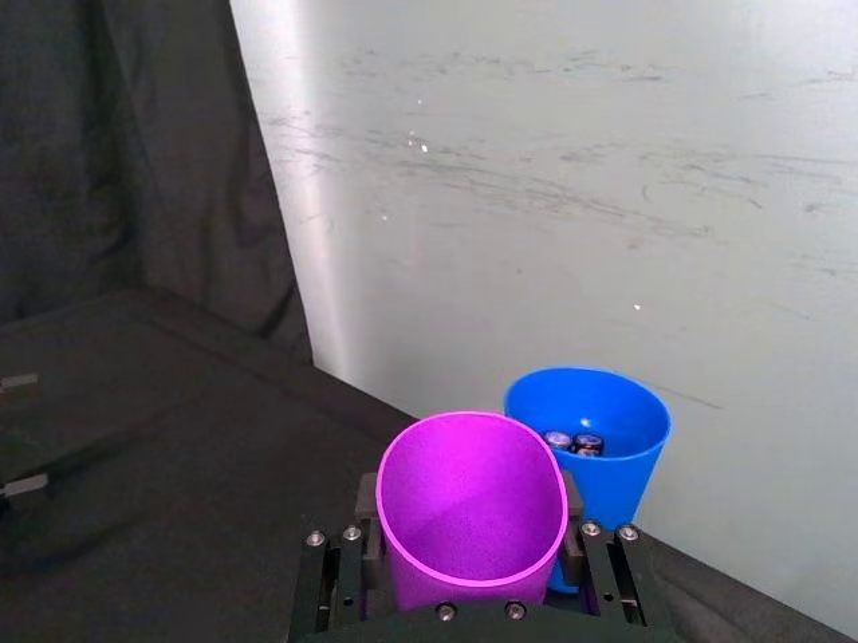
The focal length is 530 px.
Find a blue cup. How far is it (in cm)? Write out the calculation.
Pixel: (610, 442)
Edge pixels: (552, 368), (646, 486)
Span in the image = sqrt((646 - 552)**2 + (486 - 368)**2) = 151 px
Actual span ~ 6.3 cm
Depth = focal length * actual span / span in the image = 530 * 6.3 / 151 = 22.1 cm
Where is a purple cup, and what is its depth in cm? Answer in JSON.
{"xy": [469, 509], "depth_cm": 17.5}
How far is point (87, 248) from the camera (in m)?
0.715
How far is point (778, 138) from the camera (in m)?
0.450
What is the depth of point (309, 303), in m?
1.014
